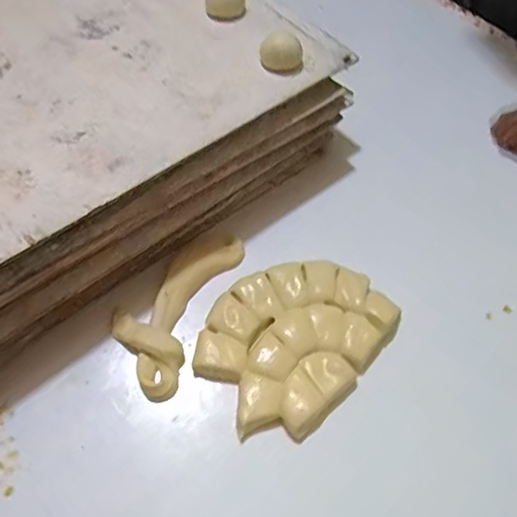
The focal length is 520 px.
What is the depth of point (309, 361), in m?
0.542
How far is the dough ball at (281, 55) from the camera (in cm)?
58.1
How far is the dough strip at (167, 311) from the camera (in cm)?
57.2
